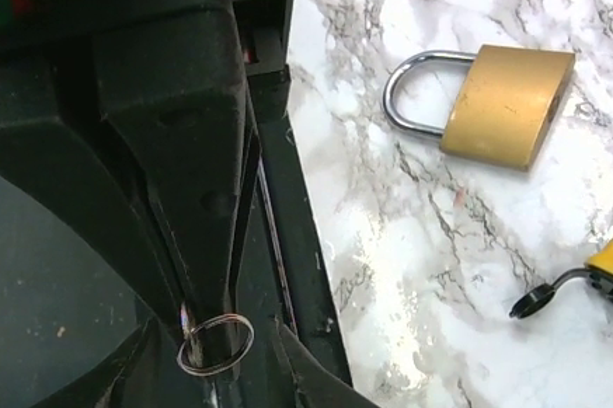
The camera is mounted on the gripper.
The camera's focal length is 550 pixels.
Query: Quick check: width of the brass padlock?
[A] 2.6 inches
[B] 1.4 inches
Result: [A]
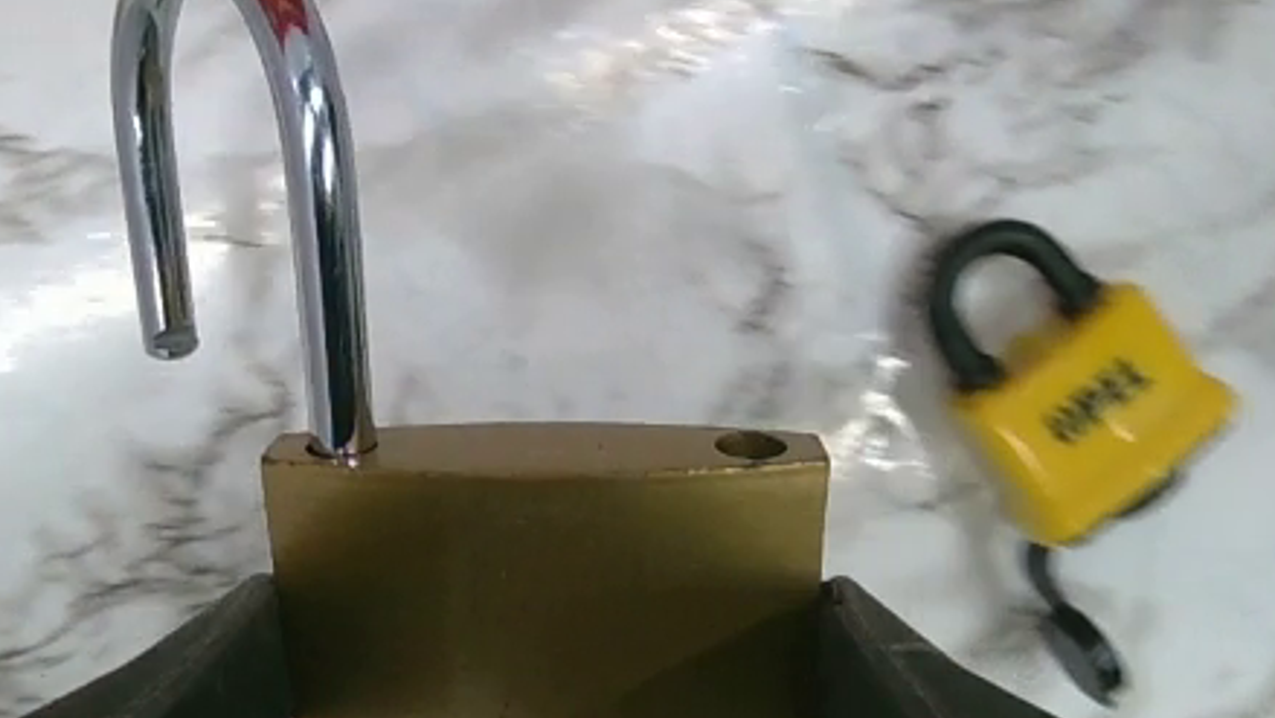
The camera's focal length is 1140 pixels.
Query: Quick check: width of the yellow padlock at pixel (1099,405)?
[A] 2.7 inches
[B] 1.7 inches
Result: [B]
